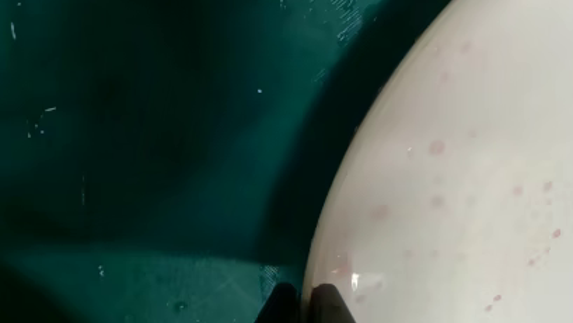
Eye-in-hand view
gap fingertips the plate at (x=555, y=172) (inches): 3
